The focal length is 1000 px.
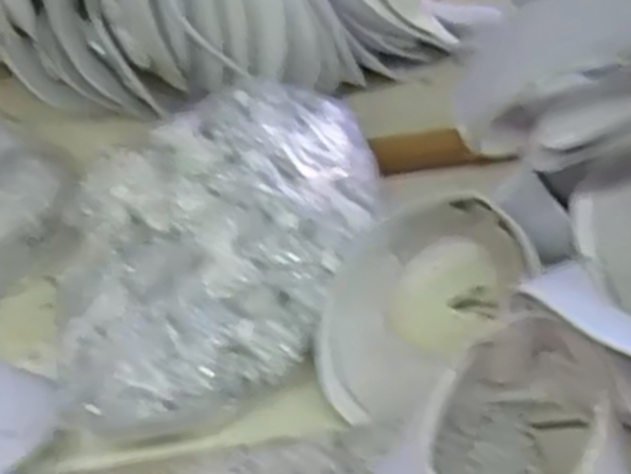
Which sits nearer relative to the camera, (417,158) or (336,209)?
(336,209)

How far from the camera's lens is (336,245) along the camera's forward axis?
21.63 inches

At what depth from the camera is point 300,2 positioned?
640mm

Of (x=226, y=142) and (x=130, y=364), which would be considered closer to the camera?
(x=130, y=364)

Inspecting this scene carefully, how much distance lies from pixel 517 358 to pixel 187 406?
6.41 inches

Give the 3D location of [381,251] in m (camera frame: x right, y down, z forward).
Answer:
(0.037, 0.008, 0.567)

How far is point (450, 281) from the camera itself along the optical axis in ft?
1.906

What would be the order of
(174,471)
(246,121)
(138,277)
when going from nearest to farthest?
1. (174,471)
2. (138,277)
3. (246,121)

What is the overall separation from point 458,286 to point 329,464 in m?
0.156

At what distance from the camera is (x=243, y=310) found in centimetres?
52.4

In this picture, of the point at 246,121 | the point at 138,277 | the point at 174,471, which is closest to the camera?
the point at 174,471

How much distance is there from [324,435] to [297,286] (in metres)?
0.085

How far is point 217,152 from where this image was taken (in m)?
0.583

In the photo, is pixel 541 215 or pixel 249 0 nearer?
pixel 541 215

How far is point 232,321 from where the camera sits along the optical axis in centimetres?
51.9

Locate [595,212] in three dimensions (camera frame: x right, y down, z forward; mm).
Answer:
(153, -13, 540)

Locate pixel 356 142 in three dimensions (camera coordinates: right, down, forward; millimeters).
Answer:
(26, -58, 623)

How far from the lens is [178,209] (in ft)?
1.857

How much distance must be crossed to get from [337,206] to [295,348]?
91 millimetres

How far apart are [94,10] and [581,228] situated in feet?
1.122

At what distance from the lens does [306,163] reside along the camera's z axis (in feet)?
1.887

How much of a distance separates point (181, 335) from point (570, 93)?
262 mm

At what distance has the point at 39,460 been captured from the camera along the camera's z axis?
1.649 feet
